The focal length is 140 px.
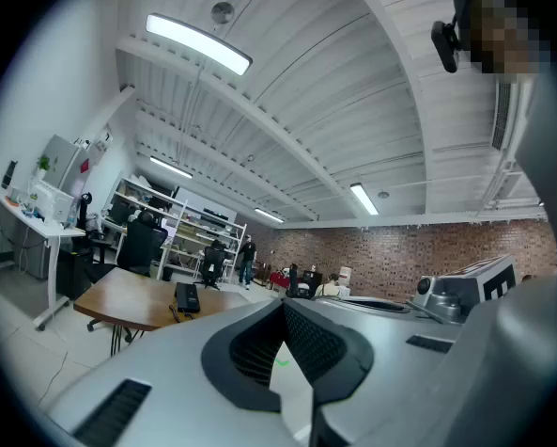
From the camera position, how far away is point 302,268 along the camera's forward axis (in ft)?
14.349

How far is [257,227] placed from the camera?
24.504 ft

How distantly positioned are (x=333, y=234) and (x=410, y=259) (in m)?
2.141

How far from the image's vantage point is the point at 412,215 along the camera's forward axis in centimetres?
255.5

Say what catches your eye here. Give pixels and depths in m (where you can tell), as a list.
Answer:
- telephone (187,298): 0.653 m
- table (127,304)

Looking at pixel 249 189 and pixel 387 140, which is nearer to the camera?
pixel 387 140

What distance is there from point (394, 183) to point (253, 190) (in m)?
3.659

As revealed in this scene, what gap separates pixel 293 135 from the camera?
2.012 m

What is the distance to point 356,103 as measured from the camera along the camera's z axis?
49.03 inches

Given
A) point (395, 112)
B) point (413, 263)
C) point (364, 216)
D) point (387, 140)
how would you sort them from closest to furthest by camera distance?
point (395, 112)
point (387, 140)
point (413, 263)
point (364, 216)

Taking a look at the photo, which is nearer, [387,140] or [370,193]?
[387,140]

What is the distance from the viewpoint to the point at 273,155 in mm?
2591

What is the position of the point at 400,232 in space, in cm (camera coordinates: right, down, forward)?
(282.8, 21.9, 265.8)

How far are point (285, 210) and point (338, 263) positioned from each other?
8.658 ft

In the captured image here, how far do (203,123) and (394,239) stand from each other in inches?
182.24

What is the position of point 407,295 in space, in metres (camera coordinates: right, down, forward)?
(2.623, 1.478, 2.094)

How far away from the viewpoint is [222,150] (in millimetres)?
2726

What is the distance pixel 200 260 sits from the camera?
3.514 m
